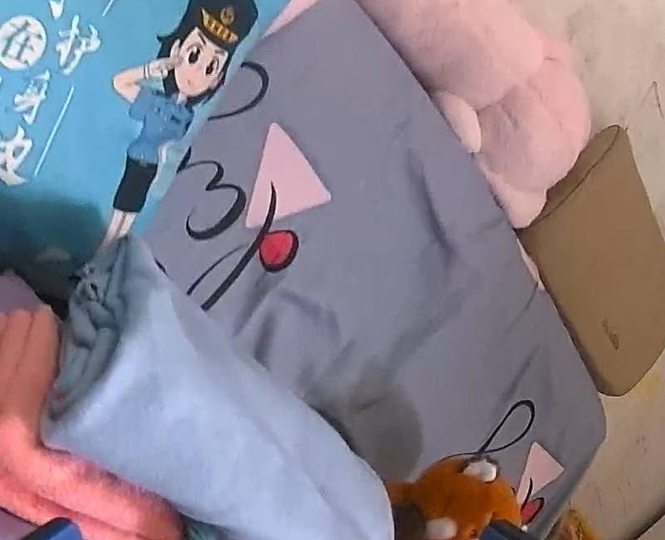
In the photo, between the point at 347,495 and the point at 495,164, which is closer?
the point at 347,495

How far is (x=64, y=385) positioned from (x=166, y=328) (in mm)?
57

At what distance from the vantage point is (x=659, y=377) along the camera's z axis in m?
1.163

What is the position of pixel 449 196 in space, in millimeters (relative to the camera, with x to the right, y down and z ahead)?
(141, -91, 729)

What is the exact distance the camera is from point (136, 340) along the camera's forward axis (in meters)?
0.260

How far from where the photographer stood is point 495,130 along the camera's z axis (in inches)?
29.83

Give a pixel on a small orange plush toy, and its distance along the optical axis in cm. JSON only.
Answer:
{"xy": [451, 508], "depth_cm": 61.9}

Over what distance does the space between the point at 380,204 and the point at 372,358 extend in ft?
0.587

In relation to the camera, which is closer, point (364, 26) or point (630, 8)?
point (364, 26)

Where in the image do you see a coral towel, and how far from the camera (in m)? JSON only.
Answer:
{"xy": [34, 462], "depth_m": 0.242}

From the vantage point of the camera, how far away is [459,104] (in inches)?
29.48

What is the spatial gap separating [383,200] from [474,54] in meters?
0.226

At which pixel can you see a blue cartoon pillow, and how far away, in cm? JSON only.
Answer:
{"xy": [1, 41], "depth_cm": 30.7}

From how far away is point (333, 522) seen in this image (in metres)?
0.336

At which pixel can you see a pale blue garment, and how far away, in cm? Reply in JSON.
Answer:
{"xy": [224, 462], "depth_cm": 27.5}

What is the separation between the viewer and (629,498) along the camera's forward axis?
1249mm

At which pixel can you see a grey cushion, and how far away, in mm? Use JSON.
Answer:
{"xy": [372, 231], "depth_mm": 692}

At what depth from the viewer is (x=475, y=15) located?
0.700 metres

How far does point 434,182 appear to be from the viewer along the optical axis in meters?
0.716

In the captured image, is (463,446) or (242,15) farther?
(463,446)

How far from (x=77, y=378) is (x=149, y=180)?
9.89 inches

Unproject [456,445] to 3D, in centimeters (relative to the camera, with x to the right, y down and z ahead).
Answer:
(17.2, 23.4, 80.0)
